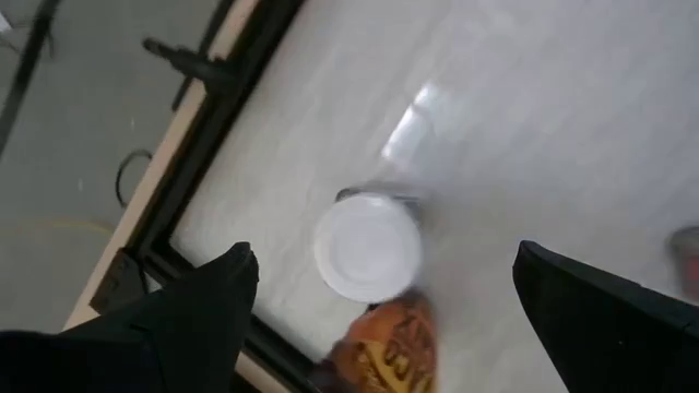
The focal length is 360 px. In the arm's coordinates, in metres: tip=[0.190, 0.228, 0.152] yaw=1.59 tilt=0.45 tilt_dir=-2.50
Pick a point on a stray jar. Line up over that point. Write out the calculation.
Stray jar: at (367, 246)
Spot straight below the gripper: (402, 248)
Gap right in the picture ≈ -0.014 m
Gap up in the picture ≈ 0.001 m
Picture right, in the arm's axes = (cos(yaw), sin(yaw)) = (cos(1.59), sin(1.59)) = (-0.019, 1.000)
Picture up, in the arm's axes = (-sin(yaw), cos(yaw)) = (-1.000, -0.019)
Move = gap right × picture right + gap up × picture up = -0.014 × (-0.019, 1.000) + 0.001 × (-1.000, -0.019) = (-0.001, -0.014) m
Goal = tip + move = (0.190, 0.228) + (-0.001, -0.014) = (0.189, 0.214) m
Distance to move = √((-0.001)² + (-0.014)²) = 0.014 m
Already lined up (within 0.02 m)? 0.014 < 0.02, so yes
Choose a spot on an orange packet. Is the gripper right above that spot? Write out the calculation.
Orange packet: at (381, 349)
Spot straight below the gripper: (402, 248)
Gap right in the picture ≈ -0.015 m
Gap up in the picture ≈ -0.056 m
Picture right, in the arm's axes = (cos(yaw), sin(yaw)) = (cos(1.59), sin(1.59)) = (-0.019, 1.000)
Picture up, in the arm's axes = (-sin(yaw), cos(yaw)) = (-1.000, -0.019)
Move = gap right × picture right + gap up × picture up = -0.015 × (-0.019, 1.000) + (-0.056) × (-1.000, -0.019) = (0.056, -0.014) m
Goal = tip + move = (0.190, 0.228) + (0.056, -0.014) = (0.246, 0.214) m
Distance to move = √(0.056² + (-0.014)²) = 0.058 m
Lined up (within 0.02 m)? 0.058 ≥ 0.02, so no
